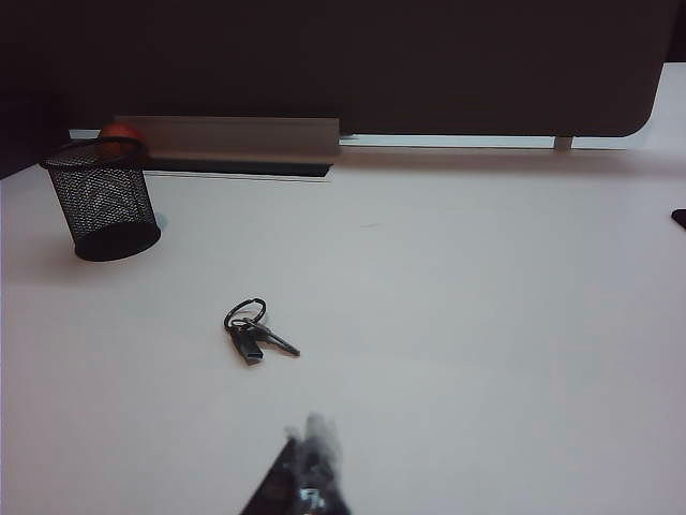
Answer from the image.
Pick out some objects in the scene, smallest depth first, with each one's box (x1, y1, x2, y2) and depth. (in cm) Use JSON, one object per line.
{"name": "black plastic object", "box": [228, 326, 264, 365], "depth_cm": 35.6}
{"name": "key ring with keys", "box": [224, 298, 266, 330], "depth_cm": 38.2}
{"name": "black mesh pen holder", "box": [41, 137, 161, 262], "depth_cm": 45.2}
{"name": "red ball", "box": [98, 122, 147, 160], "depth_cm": 50.1}
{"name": "black desk divider panel", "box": [0, 0, 678, 136], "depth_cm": 67.1}

